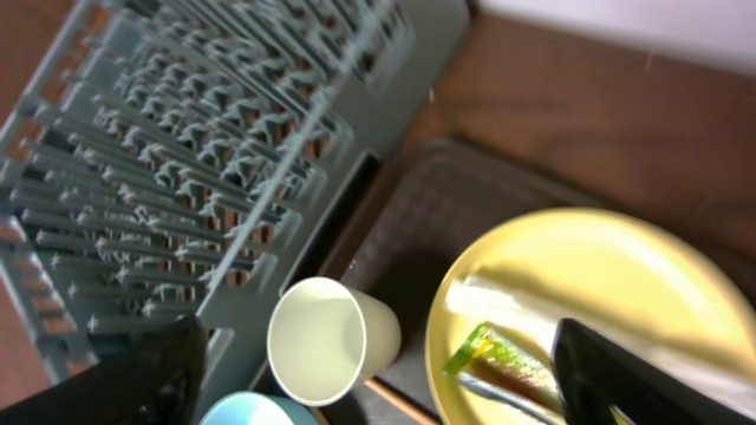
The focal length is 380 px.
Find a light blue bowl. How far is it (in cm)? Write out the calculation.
Location: (245, 407)
Endpoints: (210, 408), (306, 408)
Apparent size = 306 − 210 = 96 px
Physical size ≈ 7.7 cm
Depth = focal length × physical size / apparent size = 380 × 7.7 / 96 = 30.5 cm
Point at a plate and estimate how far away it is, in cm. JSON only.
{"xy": [586, 255], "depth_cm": 26.2}
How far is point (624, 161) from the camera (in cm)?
26.8
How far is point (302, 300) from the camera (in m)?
0.269
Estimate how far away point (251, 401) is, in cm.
31.1
